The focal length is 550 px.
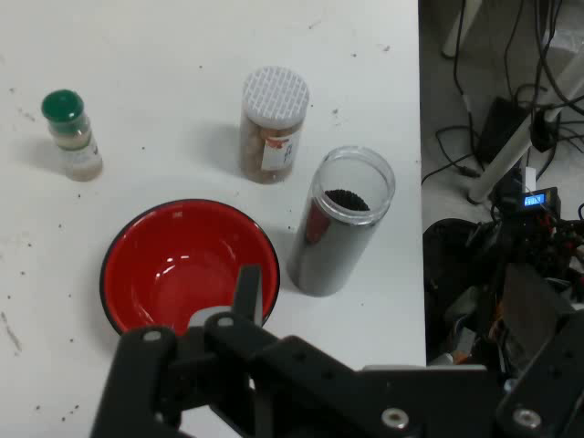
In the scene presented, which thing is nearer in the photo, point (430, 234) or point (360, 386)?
point (360, 386)

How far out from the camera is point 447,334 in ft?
3.251

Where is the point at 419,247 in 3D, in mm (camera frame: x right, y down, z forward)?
(138, 32, 604)

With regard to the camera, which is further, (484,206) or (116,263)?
(484,206)

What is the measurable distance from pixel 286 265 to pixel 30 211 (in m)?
0.266

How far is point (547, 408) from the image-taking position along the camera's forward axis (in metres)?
0.097

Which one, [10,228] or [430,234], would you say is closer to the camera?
[10,228]

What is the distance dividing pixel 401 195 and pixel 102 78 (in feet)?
1.232

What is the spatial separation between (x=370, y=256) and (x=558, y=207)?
1.644 ft

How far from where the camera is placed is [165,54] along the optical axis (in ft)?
2.246

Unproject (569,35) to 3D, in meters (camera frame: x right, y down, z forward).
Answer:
(0.781, -0.517, 1.569)

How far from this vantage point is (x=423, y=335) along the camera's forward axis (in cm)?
55.9

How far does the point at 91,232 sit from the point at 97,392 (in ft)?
0.527

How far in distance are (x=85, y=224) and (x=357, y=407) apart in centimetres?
52.1

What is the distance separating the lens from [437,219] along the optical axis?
1295 millimetres

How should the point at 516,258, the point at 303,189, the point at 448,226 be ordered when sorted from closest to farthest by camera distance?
the point at 303,189 → the point at 516,258 → the point at 448,226

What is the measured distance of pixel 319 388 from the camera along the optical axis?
0.340 ft

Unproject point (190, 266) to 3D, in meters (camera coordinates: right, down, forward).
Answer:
(-0.103, 0.049, 0.555)

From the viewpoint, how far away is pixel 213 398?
5.32 inches

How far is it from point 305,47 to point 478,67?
957 millimetres

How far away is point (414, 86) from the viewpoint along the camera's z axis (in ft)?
2.340

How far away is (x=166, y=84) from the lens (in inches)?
26.15

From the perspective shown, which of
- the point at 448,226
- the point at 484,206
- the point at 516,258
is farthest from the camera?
the point at 484,206
